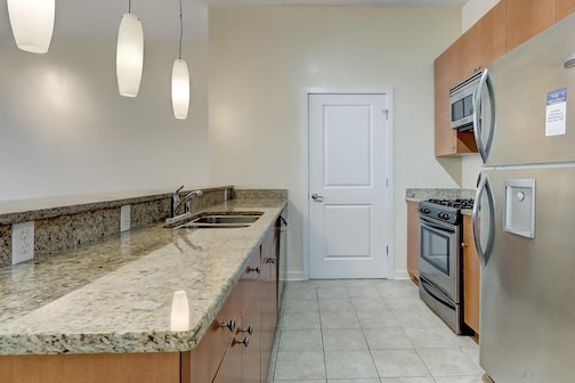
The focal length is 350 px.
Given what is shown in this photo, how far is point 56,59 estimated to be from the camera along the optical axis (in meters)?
4.96

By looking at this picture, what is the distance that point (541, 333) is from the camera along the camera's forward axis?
4.77 feet

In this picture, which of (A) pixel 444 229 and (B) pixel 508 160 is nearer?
(B) pixel 508 160

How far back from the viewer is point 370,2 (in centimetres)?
365

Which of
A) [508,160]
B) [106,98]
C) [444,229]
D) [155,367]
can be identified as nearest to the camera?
[155,367]

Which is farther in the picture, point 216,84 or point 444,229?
point 216,84

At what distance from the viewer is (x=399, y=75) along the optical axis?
3.76m

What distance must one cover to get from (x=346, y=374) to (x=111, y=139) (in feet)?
14.4

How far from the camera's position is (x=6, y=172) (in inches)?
199

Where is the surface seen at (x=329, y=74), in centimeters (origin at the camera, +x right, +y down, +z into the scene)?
(47, -129, 380)

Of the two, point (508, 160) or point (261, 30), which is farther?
point (261, 30)

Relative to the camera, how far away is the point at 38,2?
1.30m

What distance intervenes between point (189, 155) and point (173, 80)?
231 cm

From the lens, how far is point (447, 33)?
3718mm

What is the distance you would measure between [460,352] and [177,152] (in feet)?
13.6

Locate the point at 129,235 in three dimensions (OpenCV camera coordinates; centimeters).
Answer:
(-72, 20, 167)

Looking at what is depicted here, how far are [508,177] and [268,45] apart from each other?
9.78 feet

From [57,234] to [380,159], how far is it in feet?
10.3

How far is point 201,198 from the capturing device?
287cm

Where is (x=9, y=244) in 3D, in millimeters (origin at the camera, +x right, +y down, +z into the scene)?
(-825, 156, 1122)

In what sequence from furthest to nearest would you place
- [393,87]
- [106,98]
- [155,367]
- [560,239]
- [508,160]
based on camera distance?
1. [106,98]
2. [393,87]
3. [508,160]
4. [560,239]
5. [155,367]

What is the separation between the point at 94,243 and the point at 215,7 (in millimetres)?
3267

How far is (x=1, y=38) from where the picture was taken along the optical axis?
16.4ft
